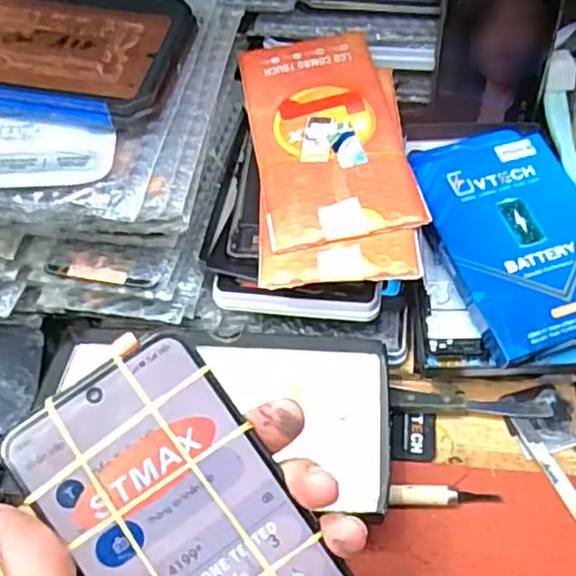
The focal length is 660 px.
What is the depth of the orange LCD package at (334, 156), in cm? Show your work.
Edge pixels: (313, 39), (351, 239)
Actual size: about 12.5 cm
Apparent size = sqrt((351 - 313)^2 + (239 - 39)^2) = 204 px
Distance = focal length * actual size / apparent size = 660 * 12.5 / 204 = 40.4 cm
